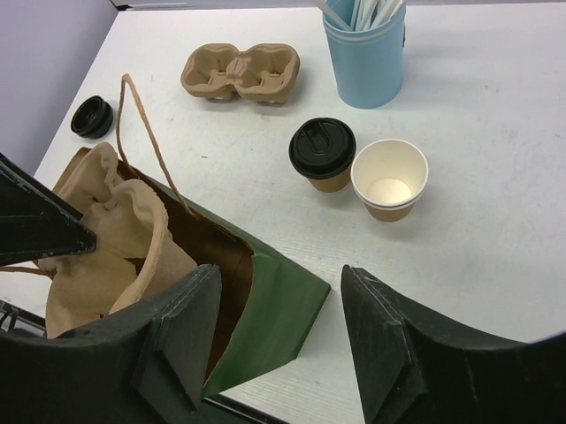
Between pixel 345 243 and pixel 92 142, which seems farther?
pixel 92 142

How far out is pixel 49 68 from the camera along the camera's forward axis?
2.494 ft

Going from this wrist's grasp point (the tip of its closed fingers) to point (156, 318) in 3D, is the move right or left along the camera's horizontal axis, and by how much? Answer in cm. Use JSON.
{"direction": "left", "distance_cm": 2.7}

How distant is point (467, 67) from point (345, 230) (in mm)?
326

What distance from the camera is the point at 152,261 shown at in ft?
0.544

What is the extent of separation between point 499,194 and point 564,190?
0.075 m

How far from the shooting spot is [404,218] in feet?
1.596

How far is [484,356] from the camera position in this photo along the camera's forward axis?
44 millimetres

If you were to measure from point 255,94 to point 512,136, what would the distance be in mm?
388

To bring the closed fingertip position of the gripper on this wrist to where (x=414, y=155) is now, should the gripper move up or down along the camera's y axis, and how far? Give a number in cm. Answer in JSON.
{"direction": "up", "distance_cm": 8.5}

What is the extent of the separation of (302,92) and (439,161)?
26.0 cm

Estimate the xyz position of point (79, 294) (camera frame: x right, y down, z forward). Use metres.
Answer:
(-0.131, 0.054, 0.223)

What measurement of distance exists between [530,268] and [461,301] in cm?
9.2

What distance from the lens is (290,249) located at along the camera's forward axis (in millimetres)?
518

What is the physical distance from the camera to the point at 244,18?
2.369ft

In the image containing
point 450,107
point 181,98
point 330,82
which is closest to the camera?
point 450,107

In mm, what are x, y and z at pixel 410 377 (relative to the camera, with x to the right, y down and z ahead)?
(26, 33, 68)

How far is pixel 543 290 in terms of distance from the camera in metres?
0.410

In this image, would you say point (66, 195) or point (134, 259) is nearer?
point (134, 259)

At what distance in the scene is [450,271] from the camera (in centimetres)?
44.6

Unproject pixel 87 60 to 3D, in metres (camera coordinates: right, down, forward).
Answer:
(-0.471, -0.367, 0.839)

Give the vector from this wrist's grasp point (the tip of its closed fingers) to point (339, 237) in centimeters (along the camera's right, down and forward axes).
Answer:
(8.7, 1.9, 35.4)

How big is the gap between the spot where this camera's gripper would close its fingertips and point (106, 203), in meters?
0.147

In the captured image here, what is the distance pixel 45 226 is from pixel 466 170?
0.494m

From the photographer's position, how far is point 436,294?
44.1 cm

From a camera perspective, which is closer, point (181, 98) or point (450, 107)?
point (450, 107)

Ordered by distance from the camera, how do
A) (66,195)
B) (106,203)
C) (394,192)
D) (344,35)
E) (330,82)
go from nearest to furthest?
(106,203)
(66,195)
(344,35)
(394,192)
(330,82)
